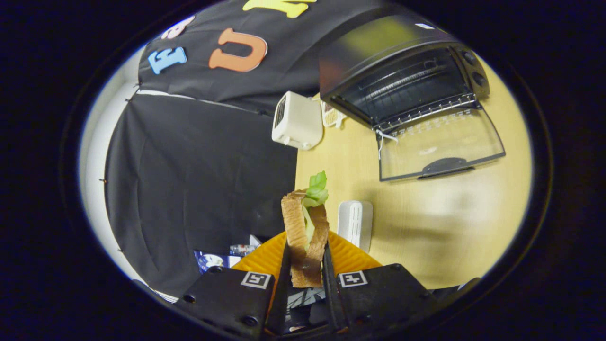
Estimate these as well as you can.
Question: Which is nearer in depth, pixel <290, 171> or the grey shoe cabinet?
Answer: I can't tell, because I don't see any grey shoe cabinet.

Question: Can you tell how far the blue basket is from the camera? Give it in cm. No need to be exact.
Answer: I can't tell, because I don't see any blue basket.

Question: How much more distant from the viewpoint is pixel <198, 263> than pixel <381, 193>? Give it in cm. No need to be exact.
Answer: 27 centimeters

Question: Could you work out the distance between pixel <417, 127> and pixel <205, 161>? Give it in cm. No need to be exact.
Answer: 99 centimeters

